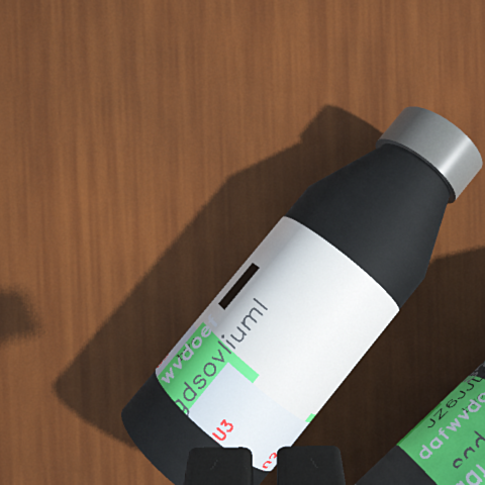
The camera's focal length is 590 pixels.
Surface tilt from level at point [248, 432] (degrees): 12
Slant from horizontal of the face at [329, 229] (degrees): 34
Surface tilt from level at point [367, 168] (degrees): 56
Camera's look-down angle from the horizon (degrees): 85
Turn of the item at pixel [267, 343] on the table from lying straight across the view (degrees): 50
